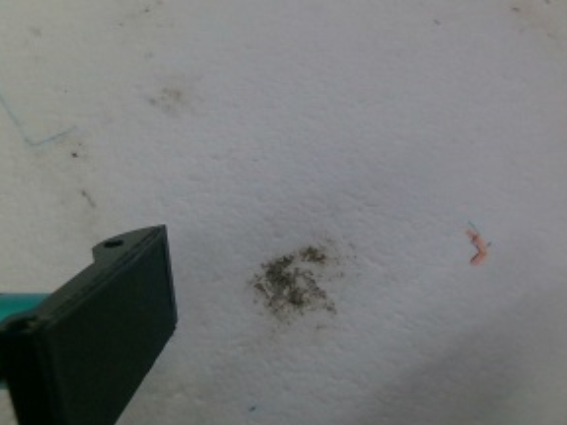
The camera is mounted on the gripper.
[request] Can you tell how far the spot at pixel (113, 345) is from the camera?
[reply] It's roughly 7 cm from the lens.
